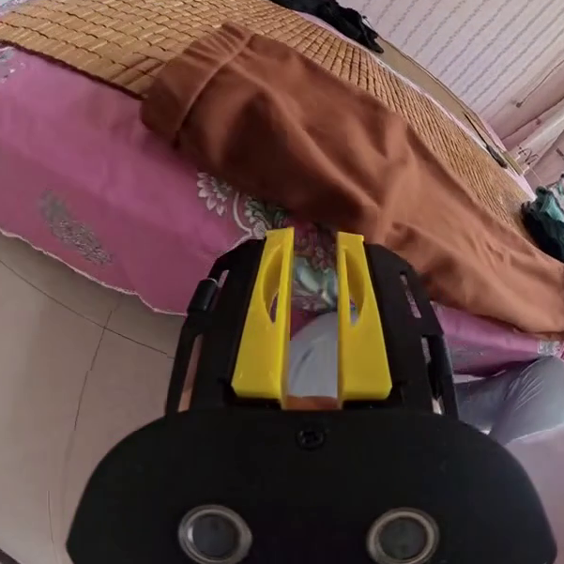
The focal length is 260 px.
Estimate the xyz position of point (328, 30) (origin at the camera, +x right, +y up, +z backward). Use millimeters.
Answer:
(145, 935, -687)

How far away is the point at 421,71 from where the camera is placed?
3.910 ft

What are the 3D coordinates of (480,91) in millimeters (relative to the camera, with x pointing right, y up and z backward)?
(1648, 1545, -1408)

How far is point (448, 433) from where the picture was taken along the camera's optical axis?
0.048m

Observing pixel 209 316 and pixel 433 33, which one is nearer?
pixel 209 316

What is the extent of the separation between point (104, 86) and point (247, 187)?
20.9cm

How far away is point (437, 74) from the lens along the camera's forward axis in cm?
143.3

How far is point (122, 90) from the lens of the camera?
0.210 meters

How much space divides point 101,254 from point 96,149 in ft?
0.546

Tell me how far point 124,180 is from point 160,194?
0.125ft

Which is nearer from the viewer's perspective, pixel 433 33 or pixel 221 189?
pixel 221 189

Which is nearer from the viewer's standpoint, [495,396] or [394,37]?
[495,396]

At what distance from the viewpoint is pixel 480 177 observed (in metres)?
0.660

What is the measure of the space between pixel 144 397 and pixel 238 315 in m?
0.611

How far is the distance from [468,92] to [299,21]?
6.169ft

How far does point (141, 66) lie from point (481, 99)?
101.76 inches

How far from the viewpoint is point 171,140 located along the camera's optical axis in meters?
0.206

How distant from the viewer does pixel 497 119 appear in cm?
155.5

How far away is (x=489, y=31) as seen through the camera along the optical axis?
945mm

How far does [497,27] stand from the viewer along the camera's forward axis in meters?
0.884

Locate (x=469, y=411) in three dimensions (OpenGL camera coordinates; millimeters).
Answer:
(518, -407, -610)

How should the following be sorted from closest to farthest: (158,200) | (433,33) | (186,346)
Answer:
(186,346) < (158,200) < (433,33)

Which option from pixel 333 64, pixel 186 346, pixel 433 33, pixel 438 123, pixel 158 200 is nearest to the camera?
pixel 186 346
